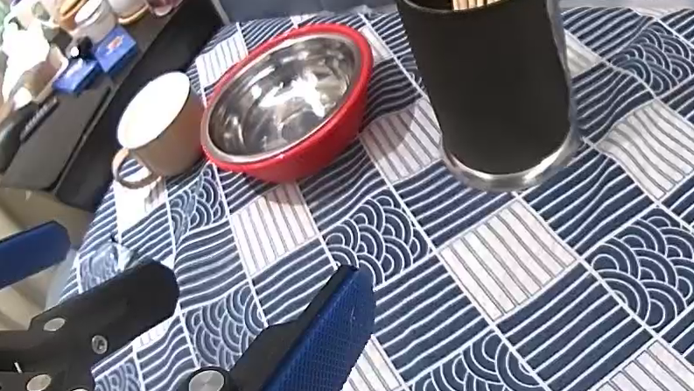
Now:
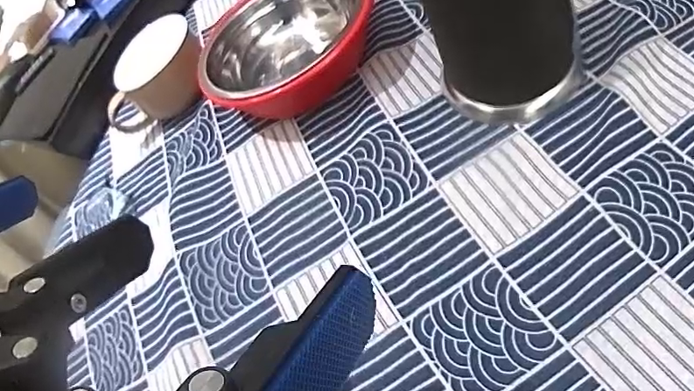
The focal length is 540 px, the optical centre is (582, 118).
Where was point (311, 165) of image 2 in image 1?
[313, 229]
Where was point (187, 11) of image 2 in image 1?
[190, 68]
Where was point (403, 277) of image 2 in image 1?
[405, 342]
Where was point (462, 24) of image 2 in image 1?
[459, 95]
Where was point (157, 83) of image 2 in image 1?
[161, 142]
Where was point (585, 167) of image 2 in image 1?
[583, 233]
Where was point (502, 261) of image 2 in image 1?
[502, 327]
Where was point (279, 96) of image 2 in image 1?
[281, 162]
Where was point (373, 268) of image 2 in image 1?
[375, 333]
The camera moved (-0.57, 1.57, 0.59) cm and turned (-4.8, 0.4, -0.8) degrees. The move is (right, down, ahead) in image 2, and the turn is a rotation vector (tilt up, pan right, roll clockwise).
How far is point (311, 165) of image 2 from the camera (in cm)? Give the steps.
Match in image 1: (313, 229)
Lens distortion: too large to triangulate
Estimated depth ≈ 39.1 cm
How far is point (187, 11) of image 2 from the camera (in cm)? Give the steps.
Match in image 1: (190, 68)
Lens distortion: too large to triangulate
Estimated depth ≈ 54.7 cm
